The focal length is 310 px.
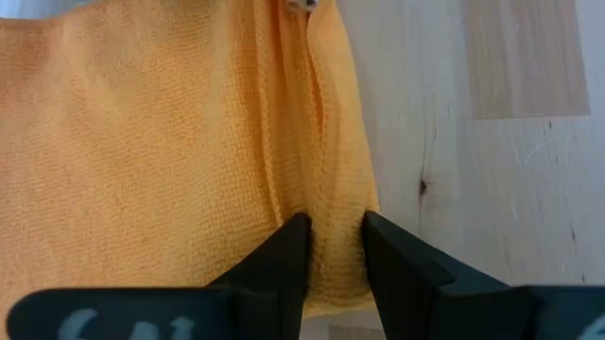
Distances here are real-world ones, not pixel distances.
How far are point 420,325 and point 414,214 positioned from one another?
4.3 centimetres

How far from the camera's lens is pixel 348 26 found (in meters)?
0.112

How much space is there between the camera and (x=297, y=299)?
7.5 centimetres

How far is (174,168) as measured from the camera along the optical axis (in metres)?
0.118

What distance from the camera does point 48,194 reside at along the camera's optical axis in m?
0.125

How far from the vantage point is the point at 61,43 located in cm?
13.3

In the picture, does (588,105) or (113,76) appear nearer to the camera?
(588,105)

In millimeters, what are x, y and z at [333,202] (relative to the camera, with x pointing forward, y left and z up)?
(98, -9, -9)

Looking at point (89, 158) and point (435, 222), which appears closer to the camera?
point (435, 222)

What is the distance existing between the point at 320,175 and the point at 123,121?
85 millimetres

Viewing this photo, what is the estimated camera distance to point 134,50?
0.415 feet

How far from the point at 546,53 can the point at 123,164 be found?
15.6 centimetres

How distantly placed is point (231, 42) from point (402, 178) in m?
0.081

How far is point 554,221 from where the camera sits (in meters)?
0.092

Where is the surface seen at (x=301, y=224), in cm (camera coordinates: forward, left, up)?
(9.3, 0.1, -1.5)

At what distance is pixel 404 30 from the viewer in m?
0.108
